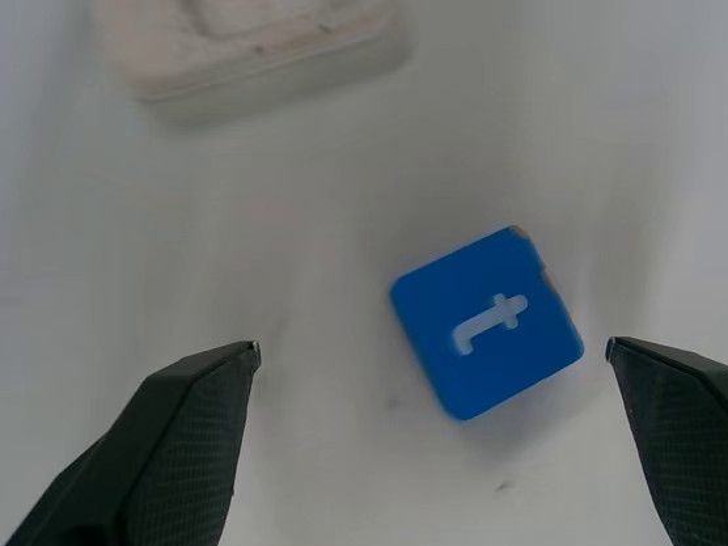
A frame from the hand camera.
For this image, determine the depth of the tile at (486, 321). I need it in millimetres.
about 105 millimetres

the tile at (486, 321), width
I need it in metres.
about 0.031 metres

